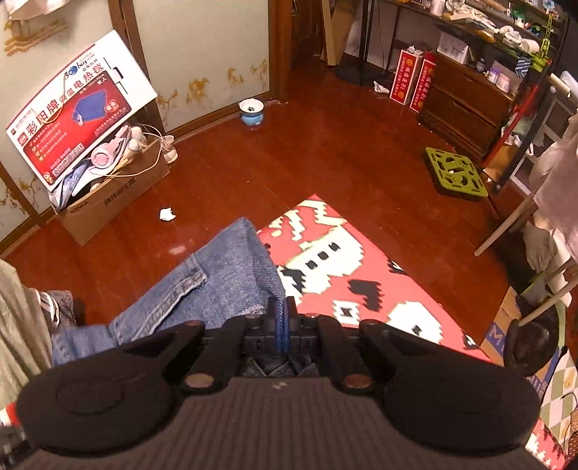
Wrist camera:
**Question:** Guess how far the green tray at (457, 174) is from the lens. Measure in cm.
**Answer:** 106.1 centimeters

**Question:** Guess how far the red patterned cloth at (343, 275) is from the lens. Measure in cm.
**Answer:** 28.0 centimeters

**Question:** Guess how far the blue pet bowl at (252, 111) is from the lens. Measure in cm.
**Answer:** 126.9 centimeters

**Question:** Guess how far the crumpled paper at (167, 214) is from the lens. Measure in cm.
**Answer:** 96.8 centimeters

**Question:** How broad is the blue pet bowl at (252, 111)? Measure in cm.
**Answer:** 12.2 centimeters

